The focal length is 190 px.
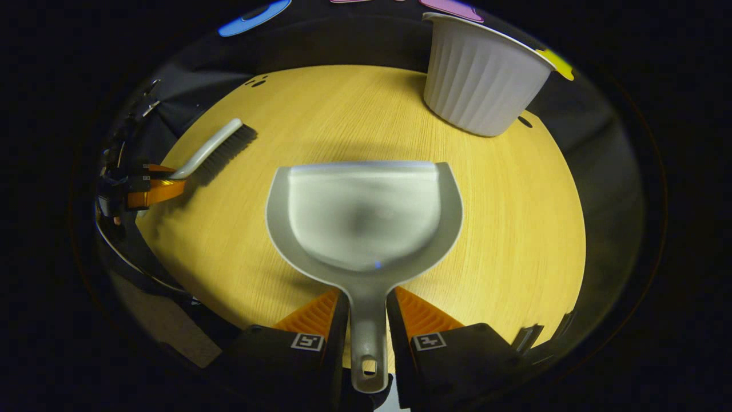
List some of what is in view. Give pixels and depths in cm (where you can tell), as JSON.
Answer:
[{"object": "broom", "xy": [214, 149]}, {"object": "grey dustpan", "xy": [363, 212], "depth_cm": 18.6}, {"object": "white ribbed garbage bin", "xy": [480, 80]}]

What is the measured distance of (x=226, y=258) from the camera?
17.6 cm

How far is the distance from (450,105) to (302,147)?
0.236 m

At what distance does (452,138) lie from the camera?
0.249m

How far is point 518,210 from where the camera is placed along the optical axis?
204mm

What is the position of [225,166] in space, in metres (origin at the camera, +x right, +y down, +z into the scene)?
(-0.233, -0.081, 0.226)

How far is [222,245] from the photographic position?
18.2 cm

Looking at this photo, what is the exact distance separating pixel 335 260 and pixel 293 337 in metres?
0.109

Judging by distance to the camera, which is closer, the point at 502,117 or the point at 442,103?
the point at 502,117

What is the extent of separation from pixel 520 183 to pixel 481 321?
0.243 metres

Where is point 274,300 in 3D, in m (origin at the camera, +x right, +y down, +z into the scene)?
(-0.103, 0.114, 0.162)

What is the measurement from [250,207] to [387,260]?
183 millimetres

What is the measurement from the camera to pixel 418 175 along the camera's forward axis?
0.625ft

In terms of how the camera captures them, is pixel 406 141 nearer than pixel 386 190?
No

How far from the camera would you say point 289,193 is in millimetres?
190

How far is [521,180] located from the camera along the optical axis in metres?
0.223

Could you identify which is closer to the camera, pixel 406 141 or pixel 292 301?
pixel 292 301

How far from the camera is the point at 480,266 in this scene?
0.582ft
